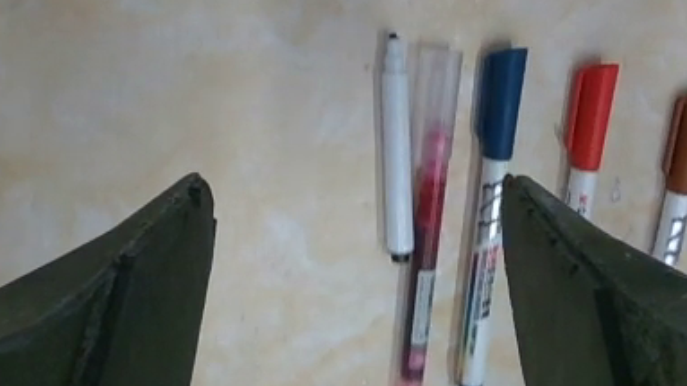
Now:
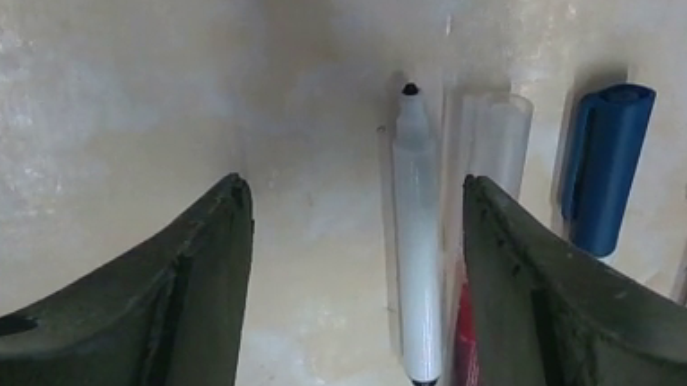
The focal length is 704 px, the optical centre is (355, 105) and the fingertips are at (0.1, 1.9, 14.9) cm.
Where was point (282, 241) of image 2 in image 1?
[298, 143]
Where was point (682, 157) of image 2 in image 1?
[549, 103]
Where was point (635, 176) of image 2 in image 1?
[519, 112]
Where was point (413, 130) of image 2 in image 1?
[395, 67]
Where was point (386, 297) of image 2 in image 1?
[370, 192]
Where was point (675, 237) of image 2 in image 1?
[550, 165]
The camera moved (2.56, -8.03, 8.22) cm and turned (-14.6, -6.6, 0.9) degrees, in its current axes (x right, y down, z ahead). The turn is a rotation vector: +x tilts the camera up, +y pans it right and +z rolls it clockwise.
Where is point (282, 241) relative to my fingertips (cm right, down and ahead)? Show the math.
In image 1: (298, 143)
Lens distortion: small
Corrected for the turn = (298, 143) rotated by (14.6, 6.6, -0.9) degrees = (379, -38)
Shift in y = -38 - 241 = -279 px
Pixels from centre = -38 - 105 = -143 px
Depth = (focal length * move down - pixels from centre * move ahead) / shift = (704 * (-8.03) - (-143) * 8.22) / (-279) = (-5653.12 - (-1175.46)) / (-279) = -4477.66 / (-279) = 16.0 cm
Right of the camera = (x - centre x) * depth / focal length = (282 - 355) * 16.0 / 704 = -1.7 cm
Down from the camera = (y - centre y) * depth / focal length = (241 - 105) * 16.0 / 704 = 3.1 cm
From the fingertips = (right, down, depth) - fingertips = (-1.7, 3.1, 16.0) - (0.1, 1.9, 14.9) = (-1.8, 1.2, 1.1) cm
Would the fingertips close on that exact spot? maybe
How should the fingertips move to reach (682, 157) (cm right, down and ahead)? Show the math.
In image 1: (549, 103)
Lens distortion: small
Corrected for the turn = (549, 103) rotated by (14.6, 6.6, -0.9) degrees = (647, -89)
Shift in y = -89 - 157 = -246 px
Pixels from centre = -89 - 105 = -194 px
Depth = (focal length * move down - pixels from centre * move ahead) / shift = (704 * (-8.03) - (-194) * 8.22) / (-246) = (-5653.12 - (-1594.68)) / (-246) = -4058.44 / (-246) = 16.5 cm
Right of the camera = (x - centre x) * depth / focal length = (682 - 355) * 16.5 / 704 = 7.7 cm
Down from the camera = (y - centre y) * depth / focal length = (157 - 105) * 16.5 / 704 = 1.2 cm
From the fingertips = (right, down, depth) - fingertips = (7.7, 1.2, 16.5) - (0.1, 1.9, 14.9) = (7.6, -0.7, 1.6) cm
Would the fingertips close on that exact spot? no
